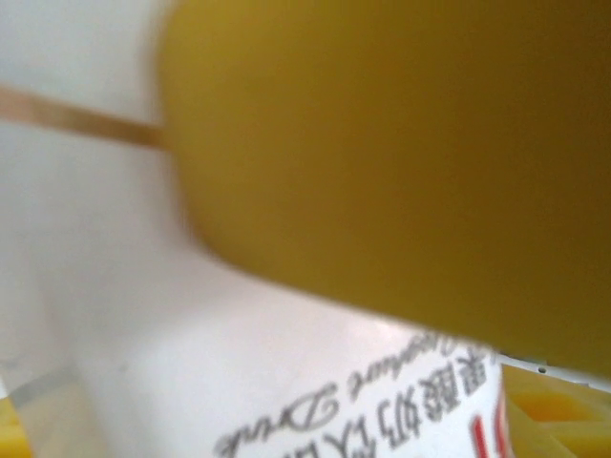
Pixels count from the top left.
Q1. How far away does point (542,438) sit from the point where this was shot?
A: 39 millimeters
B: 89 millimeters
C: 59 millimeters
D: 134 millimeters
A1. C

Q2. Please report the distance between the lens and point (519,438).
A: 117 millimeters
B: 55 millimeters
A2. B

